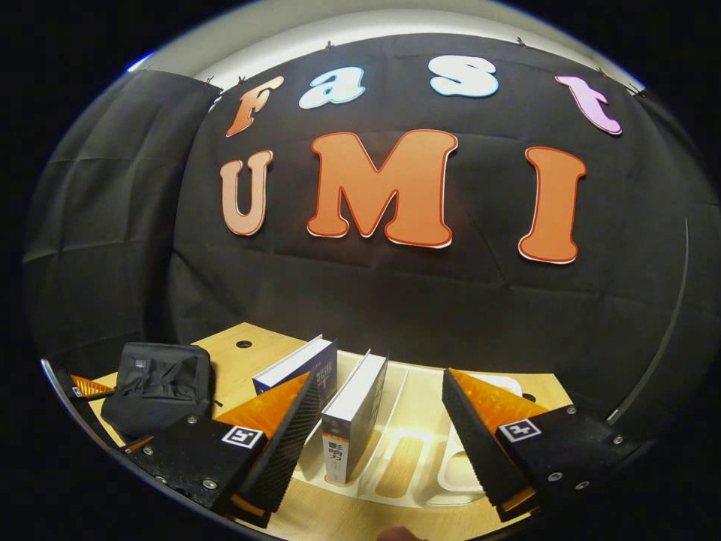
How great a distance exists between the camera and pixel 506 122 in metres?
0.370

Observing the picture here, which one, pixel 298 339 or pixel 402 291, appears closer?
pixel 402 291

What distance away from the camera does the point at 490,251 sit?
0.468m

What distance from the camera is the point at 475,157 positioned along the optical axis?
16.63 inches

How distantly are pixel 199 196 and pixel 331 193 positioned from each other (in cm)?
66.0

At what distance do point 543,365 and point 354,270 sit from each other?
2.026 ft

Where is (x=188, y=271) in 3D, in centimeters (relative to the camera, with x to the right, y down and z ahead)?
(-79.8, -0.2, 91.3)

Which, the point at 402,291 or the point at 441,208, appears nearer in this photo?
the point at 441,208

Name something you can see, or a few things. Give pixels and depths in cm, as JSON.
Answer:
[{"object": "bookshelf", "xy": [415, 458], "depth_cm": 27.1}]

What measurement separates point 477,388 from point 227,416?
0.431 feet

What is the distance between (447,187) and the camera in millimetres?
463

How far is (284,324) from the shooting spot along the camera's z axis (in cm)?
77.3

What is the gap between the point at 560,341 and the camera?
446 mm

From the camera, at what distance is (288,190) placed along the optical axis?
0.615 m

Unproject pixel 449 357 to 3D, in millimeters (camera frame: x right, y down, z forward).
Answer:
(239, 266, 581)

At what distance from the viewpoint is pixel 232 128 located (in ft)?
2.229

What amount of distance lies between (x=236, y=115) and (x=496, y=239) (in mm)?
1021

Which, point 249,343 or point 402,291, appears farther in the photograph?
point 249,343
